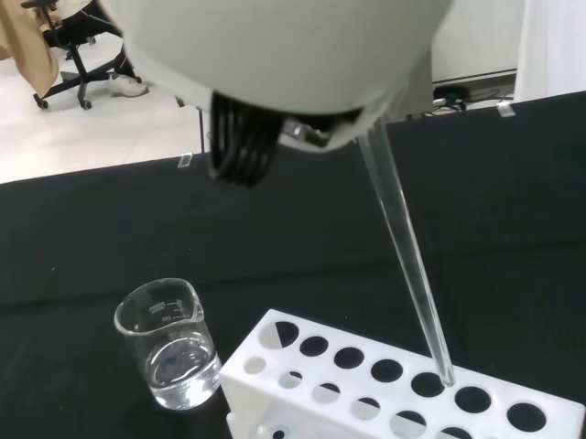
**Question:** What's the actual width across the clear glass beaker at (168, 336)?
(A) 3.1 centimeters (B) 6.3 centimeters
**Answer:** (B) 6.3 centimeters

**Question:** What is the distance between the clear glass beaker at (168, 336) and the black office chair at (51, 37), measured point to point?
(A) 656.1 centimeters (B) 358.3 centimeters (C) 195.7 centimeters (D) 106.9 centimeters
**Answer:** (B) 358.3 centimeters

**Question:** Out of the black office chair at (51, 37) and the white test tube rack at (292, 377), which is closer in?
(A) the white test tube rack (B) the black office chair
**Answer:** (A) the white test tube rack

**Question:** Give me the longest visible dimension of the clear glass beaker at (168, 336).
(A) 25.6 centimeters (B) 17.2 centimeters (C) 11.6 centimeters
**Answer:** (C) 11.6 centimeters

